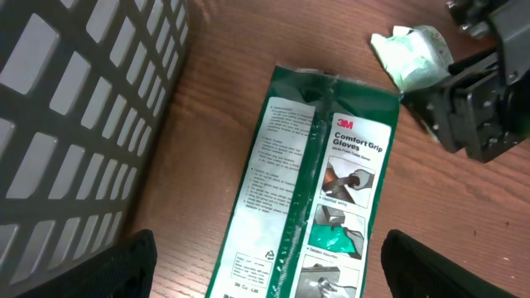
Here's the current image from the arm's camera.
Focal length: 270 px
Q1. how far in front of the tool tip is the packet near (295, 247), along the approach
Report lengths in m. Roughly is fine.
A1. roughly 0.11 m

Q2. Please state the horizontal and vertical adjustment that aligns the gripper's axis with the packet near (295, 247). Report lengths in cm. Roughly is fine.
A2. right 3 cm / down 12 cm

